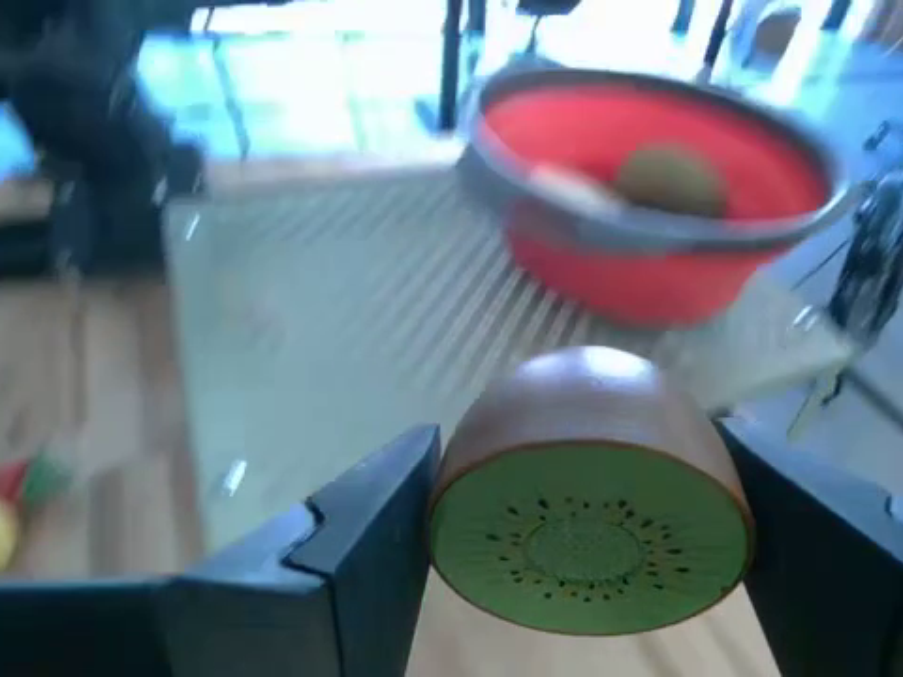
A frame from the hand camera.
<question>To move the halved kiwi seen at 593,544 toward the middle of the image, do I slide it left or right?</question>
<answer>left</answer>
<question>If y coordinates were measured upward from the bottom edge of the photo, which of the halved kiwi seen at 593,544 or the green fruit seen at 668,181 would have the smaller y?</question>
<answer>the halved kiwi</answer>
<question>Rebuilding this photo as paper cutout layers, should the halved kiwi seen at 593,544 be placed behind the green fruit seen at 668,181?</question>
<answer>no</answer>
